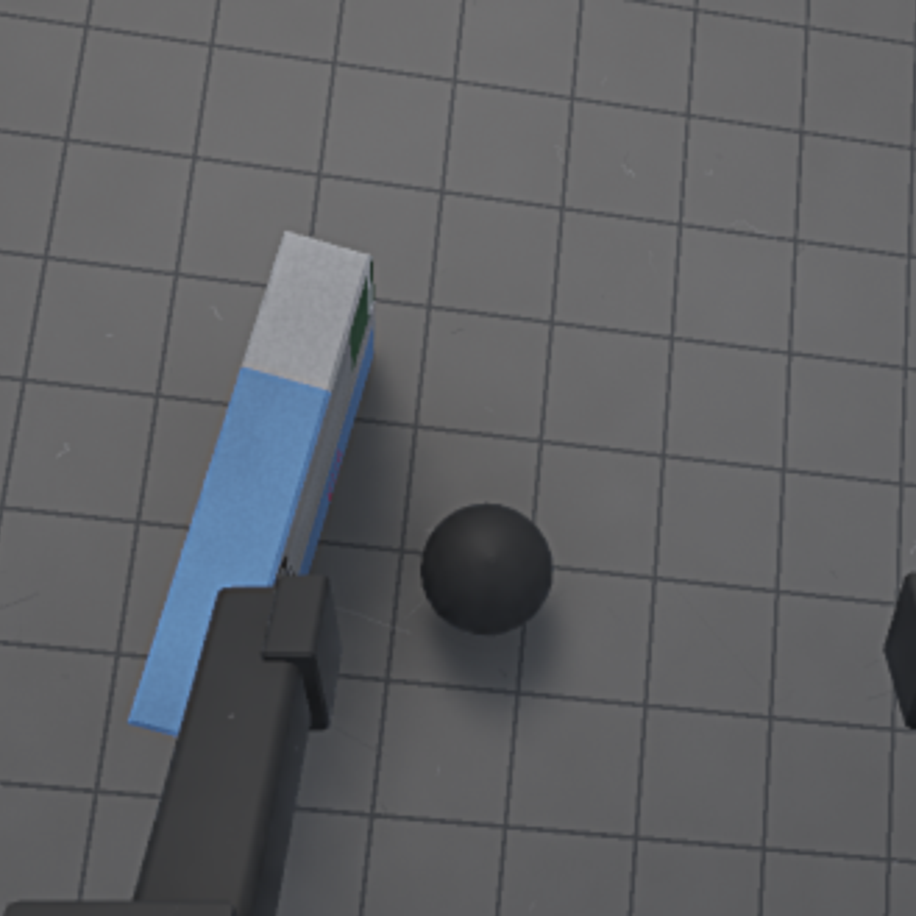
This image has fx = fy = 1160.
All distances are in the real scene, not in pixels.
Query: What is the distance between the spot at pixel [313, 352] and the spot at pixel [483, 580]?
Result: 2.0 inches
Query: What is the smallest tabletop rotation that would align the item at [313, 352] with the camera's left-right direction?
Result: 75 degrees
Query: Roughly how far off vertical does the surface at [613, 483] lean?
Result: 90 degrees
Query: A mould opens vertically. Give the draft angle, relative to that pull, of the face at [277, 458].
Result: 90 degrees
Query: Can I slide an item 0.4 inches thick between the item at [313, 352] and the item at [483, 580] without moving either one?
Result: yes
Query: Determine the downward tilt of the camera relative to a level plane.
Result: 76 degrees
